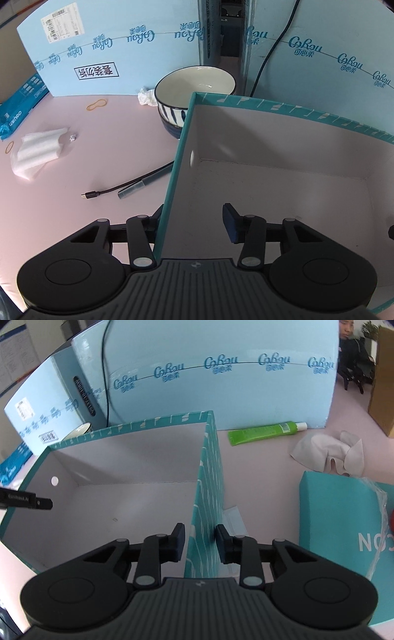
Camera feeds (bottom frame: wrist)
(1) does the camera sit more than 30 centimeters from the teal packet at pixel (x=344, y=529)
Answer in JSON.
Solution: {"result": false}
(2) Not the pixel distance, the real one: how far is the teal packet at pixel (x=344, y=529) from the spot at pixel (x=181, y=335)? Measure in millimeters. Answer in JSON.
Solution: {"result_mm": 335}
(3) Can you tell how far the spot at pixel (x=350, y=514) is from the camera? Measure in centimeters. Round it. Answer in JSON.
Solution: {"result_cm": 16}
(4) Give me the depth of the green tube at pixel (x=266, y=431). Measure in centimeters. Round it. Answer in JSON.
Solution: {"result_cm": 30}
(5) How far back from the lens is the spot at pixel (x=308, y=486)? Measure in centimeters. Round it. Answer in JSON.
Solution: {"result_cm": 20}
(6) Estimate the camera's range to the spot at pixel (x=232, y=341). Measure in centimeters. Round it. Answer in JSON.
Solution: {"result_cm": 21}
